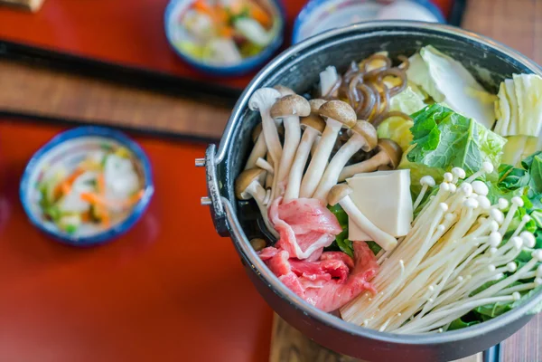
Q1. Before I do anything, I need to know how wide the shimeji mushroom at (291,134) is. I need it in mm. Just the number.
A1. 21

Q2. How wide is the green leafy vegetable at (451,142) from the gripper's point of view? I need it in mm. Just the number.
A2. 50

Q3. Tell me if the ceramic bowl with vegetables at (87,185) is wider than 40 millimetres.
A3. yep

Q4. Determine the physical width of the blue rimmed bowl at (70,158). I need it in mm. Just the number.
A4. 102

